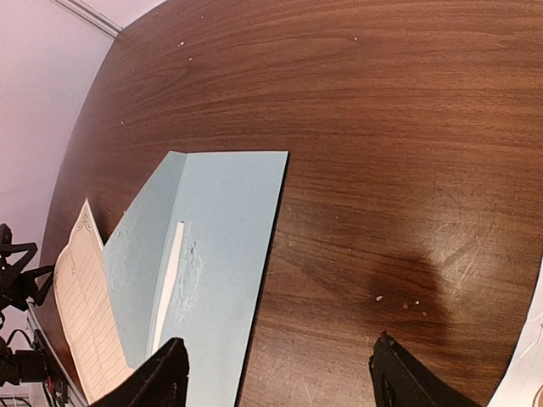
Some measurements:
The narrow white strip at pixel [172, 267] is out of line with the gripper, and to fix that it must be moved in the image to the right.
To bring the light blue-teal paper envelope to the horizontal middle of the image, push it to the right.
